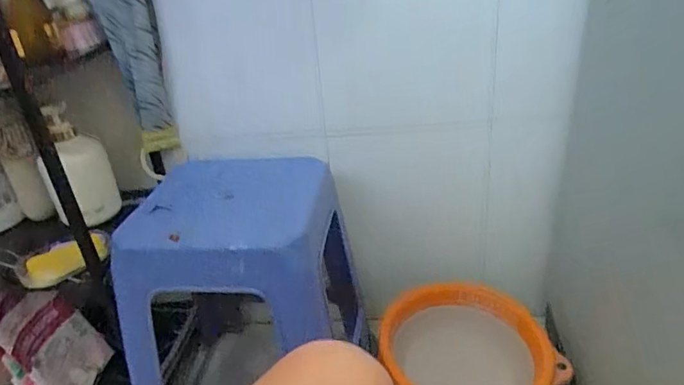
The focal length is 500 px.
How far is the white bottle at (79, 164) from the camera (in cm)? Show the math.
Endpoints: (48, 104), (100, 224)
Actual size ~ 20.3 cm
Size in pixels = sqrt((100 - 48)**2 + (224 - 104)**2) = 131 px
Depth = focal length * actual size / size in pixels = 500 * 20.3 / 131 = 77.5 cm
